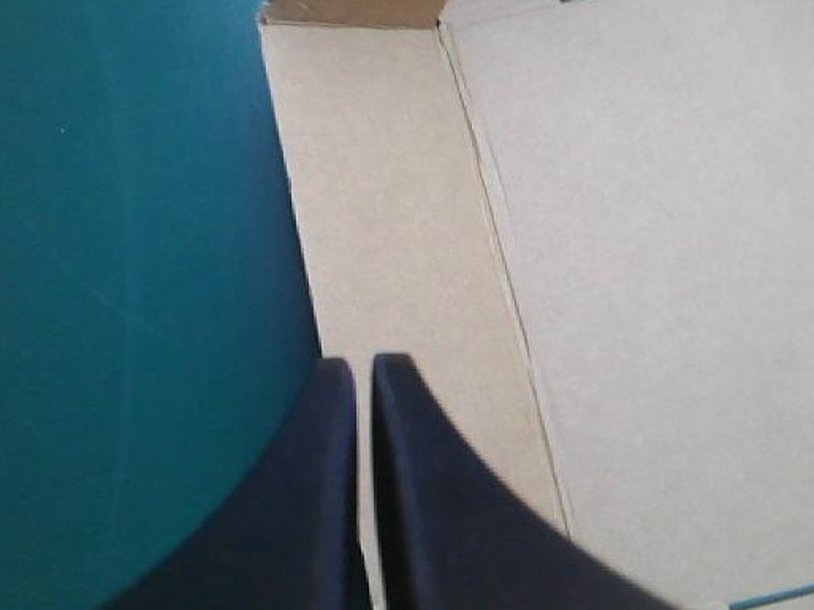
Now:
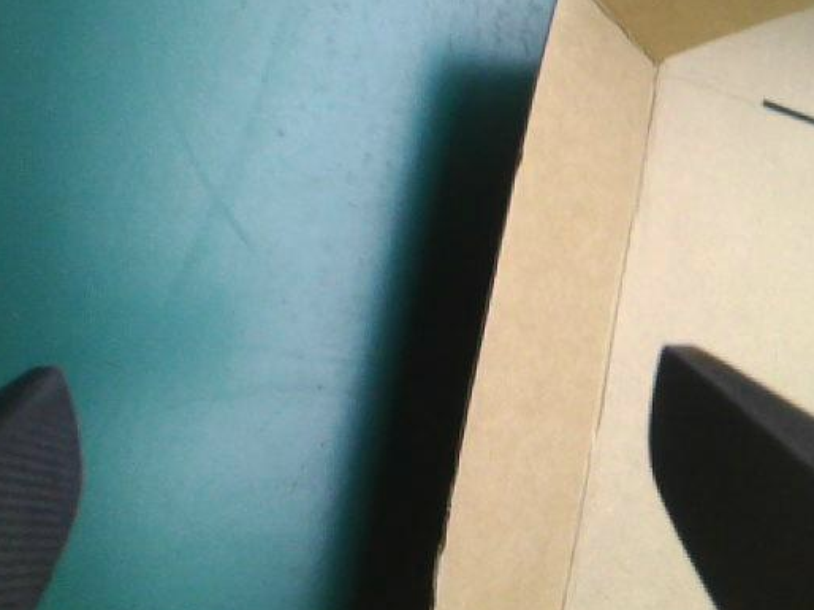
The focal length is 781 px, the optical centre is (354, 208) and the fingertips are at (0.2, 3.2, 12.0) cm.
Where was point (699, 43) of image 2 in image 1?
out of view
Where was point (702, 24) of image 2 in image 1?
out of view
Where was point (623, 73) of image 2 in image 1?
[390, 58]
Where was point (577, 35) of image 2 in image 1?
[306, 62]
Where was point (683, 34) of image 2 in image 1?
out of view
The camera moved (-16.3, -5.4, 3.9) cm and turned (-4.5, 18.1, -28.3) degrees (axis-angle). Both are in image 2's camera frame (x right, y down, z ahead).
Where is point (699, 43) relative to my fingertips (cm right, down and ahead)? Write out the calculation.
In image 1: out of view, so can't triangulate
Depth ≈ 32.1 cm
Right of the camera ≈ 14.0 cm
Down from the camera ≈ -6.7 cm
Offset = (right, down, depth) − fingertips = (14.0, -6.7, 32.1) − (0.2, 3.2, 12.0) = (13.8, -9.9, 20.1) cm
Is that point where the fingertips would close? no
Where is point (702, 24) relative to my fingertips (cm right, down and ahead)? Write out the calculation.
In image 1: out of view, so can't triangulate
Depth ≈ 30.9 cm
Right of the camera ≈ 13.6 cm
Down from the camera ≈ -7.2 cm
Offset = (right, down, depth) − fingertips = (13.6, -7.2, 30.9) − (0.2, 3.2, 12.0) = (13.4, -10.4, 18.9) cm
Is that point where the fingertips would close? no
